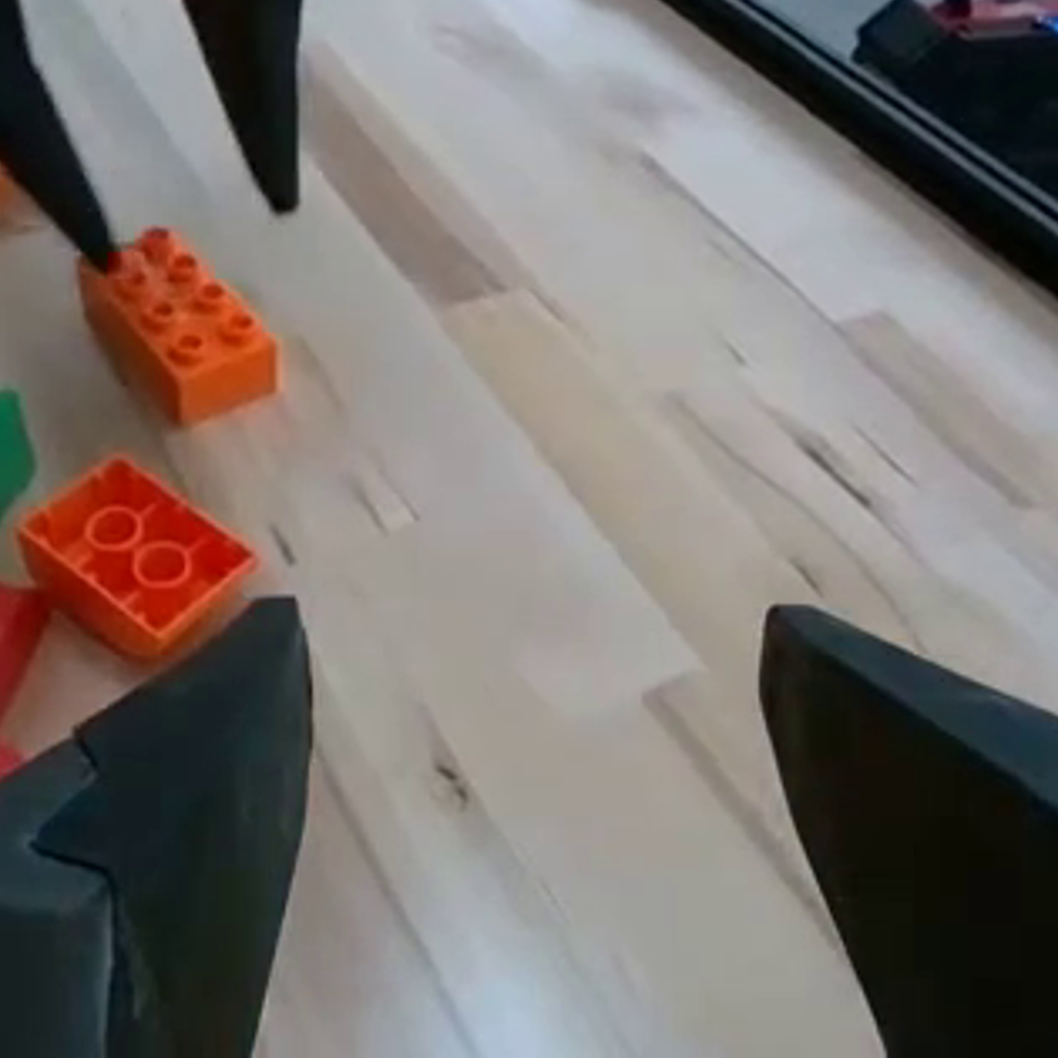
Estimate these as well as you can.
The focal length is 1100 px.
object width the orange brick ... 4 cm
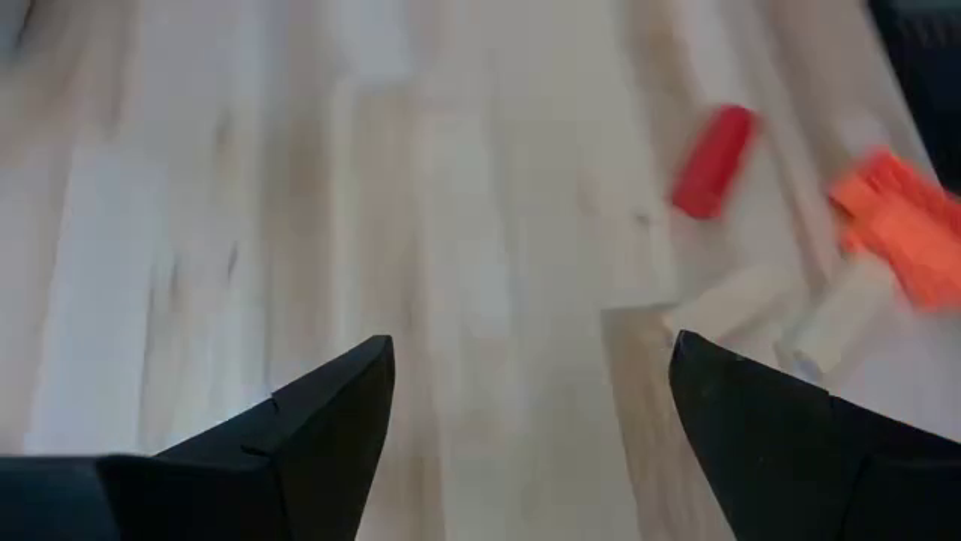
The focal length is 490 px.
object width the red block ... 3 cm
